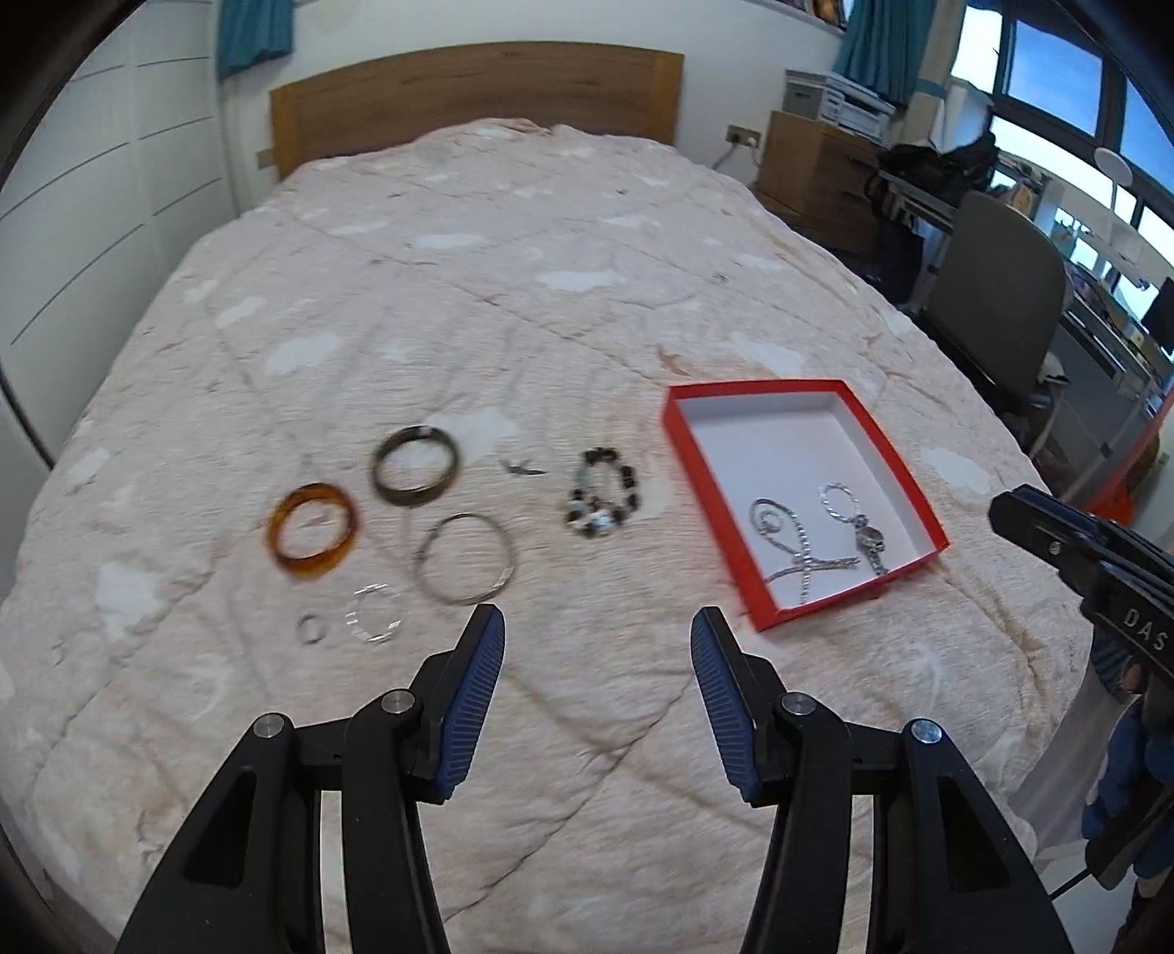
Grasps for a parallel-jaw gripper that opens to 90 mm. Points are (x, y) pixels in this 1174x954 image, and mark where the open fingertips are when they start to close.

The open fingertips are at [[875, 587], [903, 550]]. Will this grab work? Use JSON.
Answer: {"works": false, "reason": "misses"}

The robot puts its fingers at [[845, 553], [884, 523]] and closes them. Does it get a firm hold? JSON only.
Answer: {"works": true}

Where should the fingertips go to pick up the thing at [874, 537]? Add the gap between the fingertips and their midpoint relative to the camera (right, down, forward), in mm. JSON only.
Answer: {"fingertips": [[855, 523], [886, 558]], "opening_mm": 41, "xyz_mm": [234, 35, 335]}

